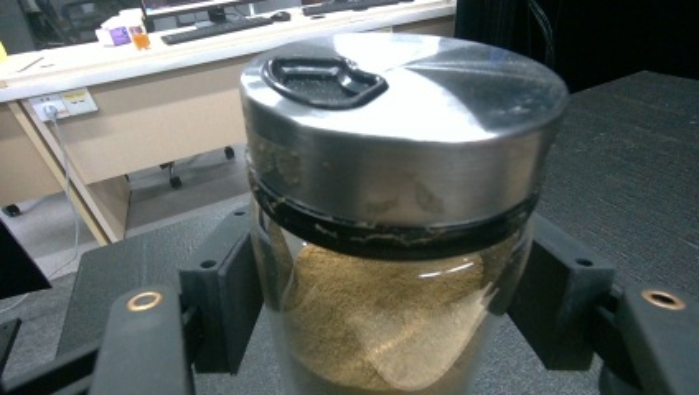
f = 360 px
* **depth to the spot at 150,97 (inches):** 52
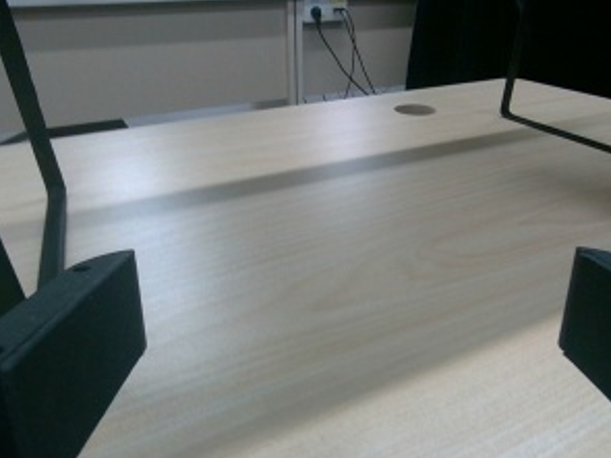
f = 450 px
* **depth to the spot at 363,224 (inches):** 14
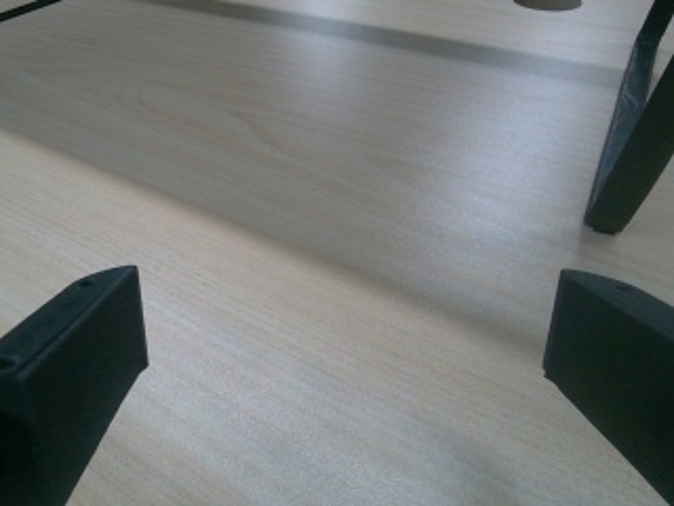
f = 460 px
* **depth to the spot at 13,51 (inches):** 15
